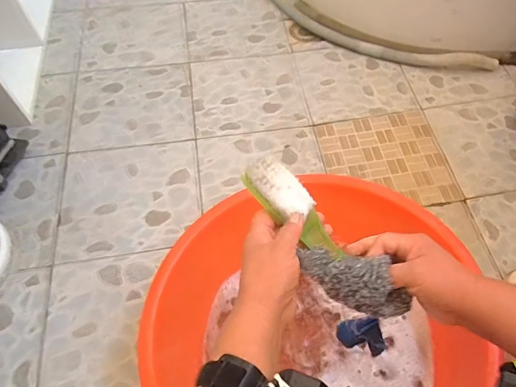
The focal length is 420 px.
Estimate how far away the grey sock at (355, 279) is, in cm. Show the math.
Opposite edges: (298, 249), (410, 309)
Actual size: about 12.1 cm
Size in the image = sqrt((410 - 298)^2 + (309 - 249)^2) = 127 px
Distance = focal length * actual size / size in the image = 420 * 12.1 / 127 = 40.0 cm
